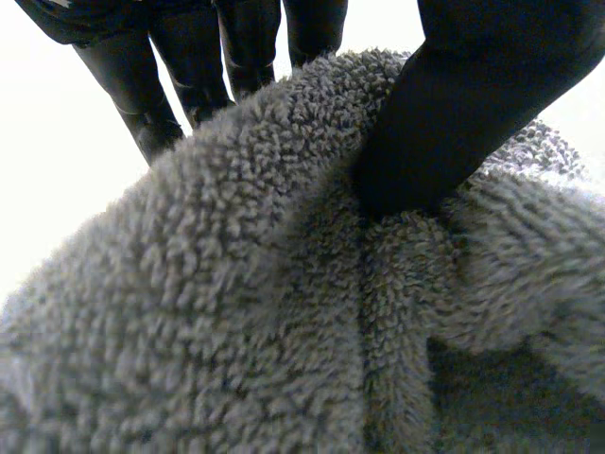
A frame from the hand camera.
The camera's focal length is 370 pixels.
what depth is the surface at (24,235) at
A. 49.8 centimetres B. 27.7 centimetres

A

